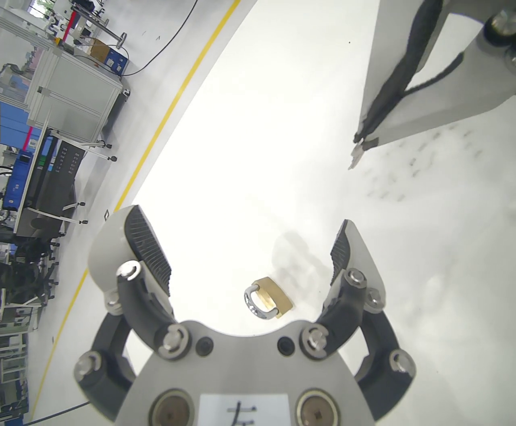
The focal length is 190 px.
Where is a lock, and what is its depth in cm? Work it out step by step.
Position in the image: (266, 289)
Edge pixels: (253, 283), (279, 317)
Span in the image = sqrt((279 - 253)^2 + (317 - 283)^2) = 43 px
Physical span ≈ 4.3 cm
Depth = focal length * physical span / span in the image = 190 * 4.3 / 43 = 19.0 cm
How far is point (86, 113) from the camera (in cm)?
228.0
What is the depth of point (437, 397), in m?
0.141
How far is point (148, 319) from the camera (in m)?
0.067
